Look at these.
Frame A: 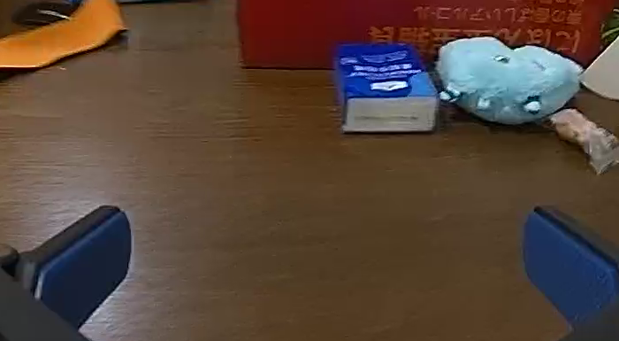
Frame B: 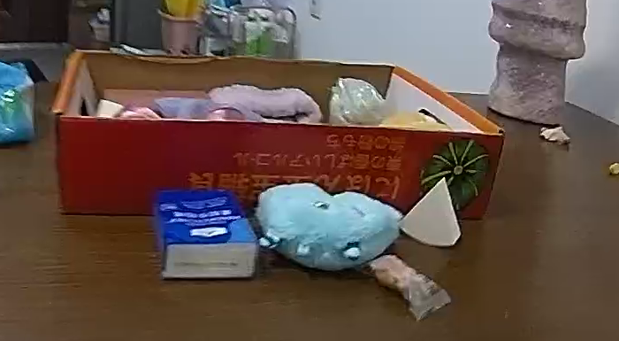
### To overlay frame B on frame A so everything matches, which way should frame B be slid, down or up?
Up

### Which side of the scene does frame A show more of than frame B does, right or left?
Left

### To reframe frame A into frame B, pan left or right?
Right

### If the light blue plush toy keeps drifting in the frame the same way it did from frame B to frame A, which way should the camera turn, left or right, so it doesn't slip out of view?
Right

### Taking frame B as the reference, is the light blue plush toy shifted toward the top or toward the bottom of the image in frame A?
Toward the top

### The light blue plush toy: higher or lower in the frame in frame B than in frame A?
Lower

